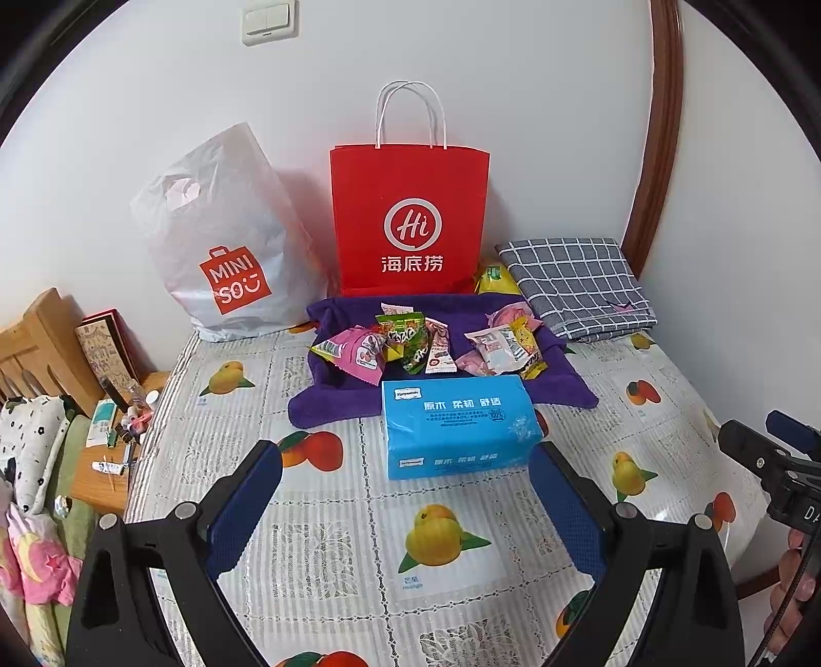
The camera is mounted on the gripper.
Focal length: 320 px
- To grasp the blue tissue pack @ <449, 425>, what opening width is needed? (in meters)
= 0.099
- How far is the white Miniso plastic bag @ <229, 244> from me, looking through this camera? (in meters)
= 0.353
- The blue tissue pack @ <449, 425> to the green snack packet @ <406, 330>, how far? (in meters)
= 0.155
- Camera-to-blue tissue pack @ <449, 425> range? (in meters)
= 0.285
